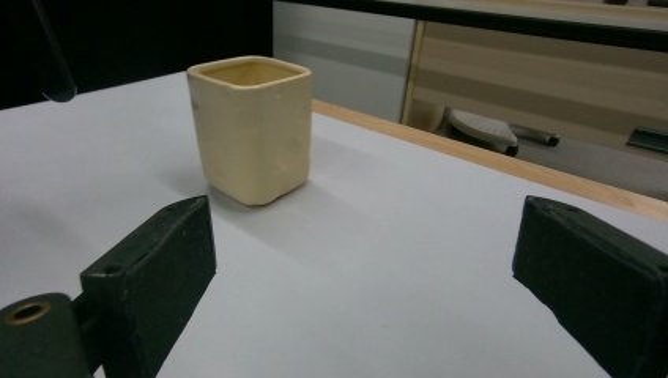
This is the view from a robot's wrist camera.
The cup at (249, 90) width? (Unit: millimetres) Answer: 96 millimetres
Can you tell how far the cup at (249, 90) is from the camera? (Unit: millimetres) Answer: 240 millimetres
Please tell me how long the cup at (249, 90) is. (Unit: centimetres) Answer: 13.7 centimetres
